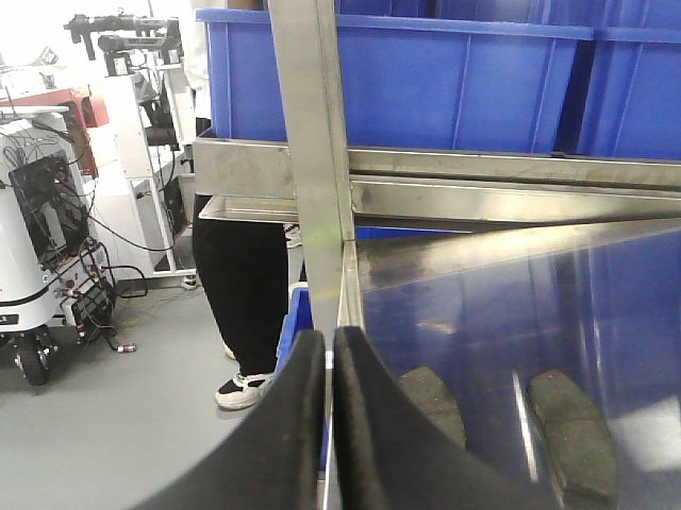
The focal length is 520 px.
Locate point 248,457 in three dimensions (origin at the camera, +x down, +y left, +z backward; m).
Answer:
(0.030, 0.010, -0.069)

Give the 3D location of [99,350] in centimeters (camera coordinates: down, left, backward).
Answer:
(42.9, 79.6, -189.2)

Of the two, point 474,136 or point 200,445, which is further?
point 200,445

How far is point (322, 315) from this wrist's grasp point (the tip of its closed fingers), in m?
0.563

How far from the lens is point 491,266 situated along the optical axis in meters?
0.546

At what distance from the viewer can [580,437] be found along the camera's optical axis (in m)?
0.318

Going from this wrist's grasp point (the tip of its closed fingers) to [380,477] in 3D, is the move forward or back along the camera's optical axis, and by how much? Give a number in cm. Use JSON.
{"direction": "back", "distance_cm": 5.6}

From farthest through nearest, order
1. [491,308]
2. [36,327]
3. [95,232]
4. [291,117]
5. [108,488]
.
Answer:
[95,232]
[36,327]
[108,488]
[291,117]
[491,308]

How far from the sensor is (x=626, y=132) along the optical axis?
66.2 centimetres

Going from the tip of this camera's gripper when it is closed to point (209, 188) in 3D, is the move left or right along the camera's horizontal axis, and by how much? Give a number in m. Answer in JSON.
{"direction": "left", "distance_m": 0.144}

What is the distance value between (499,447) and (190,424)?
133.8cm

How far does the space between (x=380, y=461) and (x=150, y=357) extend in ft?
6.231

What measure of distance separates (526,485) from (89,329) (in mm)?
1870

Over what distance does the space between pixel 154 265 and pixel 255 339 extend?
886mm

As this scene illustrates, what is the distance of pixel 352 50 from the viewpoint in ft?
2.073

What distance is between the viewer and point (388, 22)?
606 mm

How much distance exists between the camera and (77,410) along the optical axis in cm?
160.3

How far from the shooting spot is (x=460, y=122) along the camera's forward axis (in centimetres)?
66.6

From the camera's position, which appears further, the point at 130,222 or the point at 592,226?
the point at 130,222

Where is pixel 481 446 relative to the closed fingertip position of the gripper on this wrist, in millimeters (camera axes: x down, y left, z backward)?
(103, -97, -202)

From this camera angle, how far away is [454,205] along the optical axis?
624mm

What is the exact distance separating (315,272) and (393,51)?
285mm

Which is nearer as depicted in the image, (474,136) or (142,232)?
(474,136)

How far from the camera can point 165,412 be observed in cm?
155.3

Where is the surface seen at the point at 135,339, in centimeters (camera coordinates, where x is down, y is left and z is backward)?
(40.0, 68.3, -193.1)

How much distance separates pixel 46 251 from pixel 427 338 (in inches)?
65.47

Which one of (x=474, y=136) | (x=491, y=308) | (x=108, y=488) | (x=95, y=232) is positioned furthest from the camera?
(x=95, y=232)
